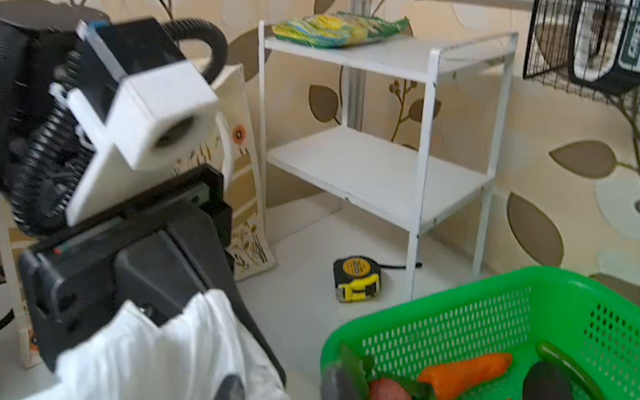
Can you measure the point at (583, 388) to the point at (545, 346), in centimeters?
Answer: ~5.4cm
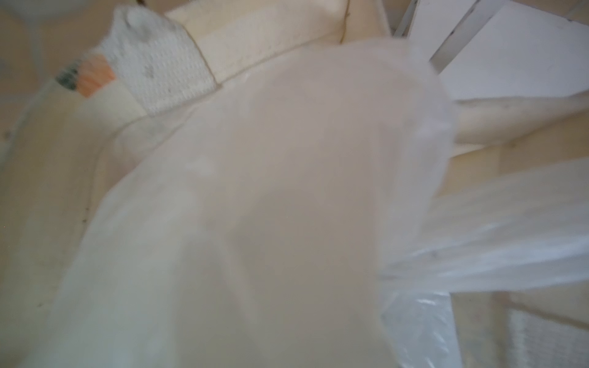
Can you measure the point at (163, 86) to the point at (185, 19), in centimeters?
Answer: ~3.0cm
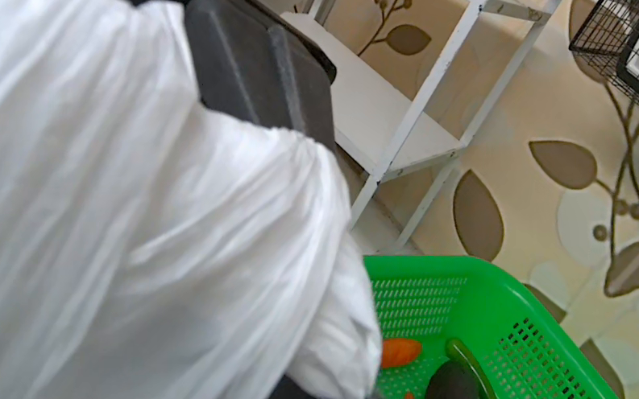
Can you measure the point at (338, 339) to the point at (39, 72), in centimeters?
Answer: ~6.3cm
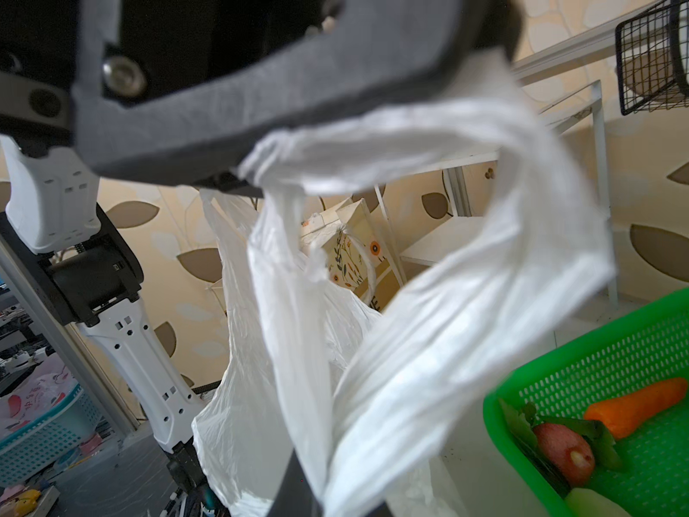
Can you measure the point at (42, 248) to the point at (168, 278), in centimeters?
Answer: ~38.8cm
